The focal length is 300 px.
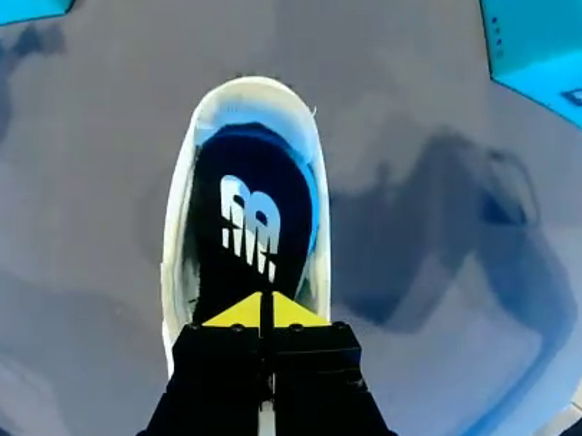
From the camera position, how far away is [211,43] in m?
0.19

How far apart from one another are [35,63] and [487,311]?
51.3cm

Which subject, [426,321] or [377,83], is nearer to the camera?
[377,83]

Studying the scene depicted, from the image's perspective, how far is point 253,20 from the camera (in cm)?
19.4

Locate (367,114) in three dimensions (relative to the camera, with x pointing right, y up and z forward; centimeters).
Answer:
(6.0, 7.9, 21.9)

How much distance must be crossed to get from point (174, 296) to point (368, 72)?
20.8 centimetres

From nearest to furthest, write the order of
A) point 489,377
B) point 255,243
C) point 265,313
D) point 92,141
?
1. point 265,313
2. point 255,243
3. point 92,141
4. point 489,377

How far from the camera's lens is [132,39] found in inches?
7.10

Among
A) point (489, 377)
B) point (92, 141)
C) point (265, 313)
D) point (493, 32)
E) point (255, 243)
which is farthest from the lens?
point (489, 377)

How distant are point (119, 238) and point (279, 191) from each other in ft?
0.50

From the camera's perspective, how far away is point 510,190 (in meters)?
0.26

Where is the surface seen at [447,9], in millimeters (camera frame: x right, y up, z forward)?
(162, 199, 217)

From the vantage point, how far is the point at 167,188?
204mm

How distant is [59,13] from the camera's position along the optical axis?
158 mm

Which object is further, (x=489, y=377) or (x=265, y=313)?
(x=489, y=377)

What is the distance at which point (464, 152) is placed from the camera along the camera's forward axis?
239 millimetres

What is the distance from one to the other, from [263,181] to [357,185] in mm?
122

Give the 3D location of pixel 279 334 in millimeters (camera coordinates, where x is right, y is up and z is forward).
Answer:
(-3, -33, 81)

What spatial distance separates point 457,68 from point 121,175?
0.30 metres

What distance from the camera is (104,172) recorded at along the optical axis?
0.636 feet

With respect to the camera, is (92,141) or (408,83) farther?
(408,83)

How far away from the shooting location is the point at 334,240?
0.23 meters

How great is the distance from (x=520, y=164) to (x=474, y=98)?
0.313 feet
